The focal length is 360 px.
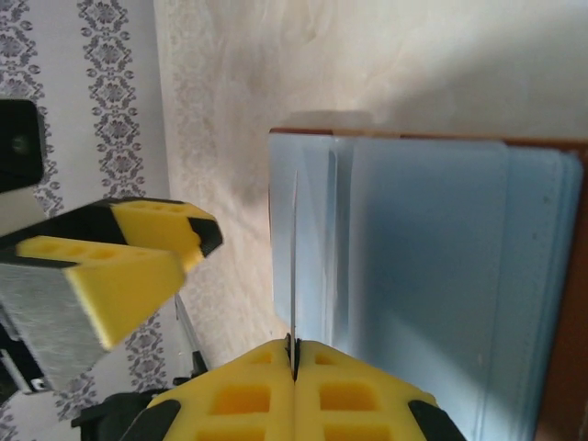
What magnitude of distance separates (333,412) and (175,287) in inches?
4.03

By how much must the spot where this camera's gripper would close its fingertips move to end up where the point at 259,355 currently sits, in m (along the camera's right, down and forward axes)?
(-0.008, -0.006, -0.012)

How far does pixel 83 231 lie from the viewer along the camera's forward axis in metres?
0.200

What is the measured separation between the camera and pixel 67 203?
607mm

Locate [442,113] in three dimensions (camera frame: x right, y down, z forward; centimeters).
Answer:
(4.0, -3.0, 9.7)

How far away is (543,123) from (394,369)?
8.0 centimetres

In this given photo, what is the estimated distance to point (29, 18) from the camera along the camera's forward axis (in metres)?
0.529

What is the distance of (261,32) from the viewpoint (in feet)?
0.649

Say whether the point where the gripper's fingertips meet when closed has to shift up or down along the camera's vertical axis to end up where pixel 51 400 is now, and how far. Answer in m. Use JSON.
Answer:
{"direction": "down", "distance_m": 0.284}

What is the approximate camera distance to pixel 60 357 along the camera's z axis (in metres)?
0.138

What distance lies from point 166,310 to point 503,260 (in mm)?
737

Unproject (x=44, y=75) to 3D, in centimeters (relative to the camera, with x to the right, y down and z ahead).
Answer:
(-38.6, -23.0, 55.3)

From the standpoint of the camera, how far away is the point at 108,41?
57.8cm

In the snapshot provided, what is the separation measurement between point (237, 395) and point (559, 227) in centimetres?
7.1

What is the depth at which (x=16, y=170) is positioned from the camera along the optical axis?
17.1cm

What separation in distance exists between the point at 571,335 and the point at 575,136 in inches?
1.60

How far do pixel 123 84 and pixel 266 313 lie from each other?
21.04 inches

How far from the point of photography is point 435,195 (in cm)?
9.0

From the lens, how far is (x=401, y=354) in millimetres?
109

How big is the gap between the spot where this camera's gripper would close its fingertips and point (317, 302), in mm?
57

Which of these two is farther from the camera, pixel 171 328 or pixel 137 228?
pixel 171 328

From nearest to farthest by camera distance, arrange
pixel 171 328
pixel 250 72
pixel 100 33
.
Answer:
pixel 250 72, pixel 100 33, pixel 171 328

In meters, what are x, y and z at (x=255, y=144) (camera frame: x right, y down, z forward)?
(-0.024, -0.050, 0.226)

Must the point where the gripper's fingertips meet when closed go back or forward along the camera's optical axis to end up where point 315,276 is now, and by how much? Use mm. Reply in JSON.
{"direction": "forward", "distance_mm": 53}

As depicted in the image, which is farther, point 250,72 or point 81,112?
point 81,112

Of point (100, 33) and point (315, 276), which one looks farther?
point (100, 33)

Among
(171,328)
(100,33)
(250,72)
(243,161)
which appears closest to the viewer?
(250,72)
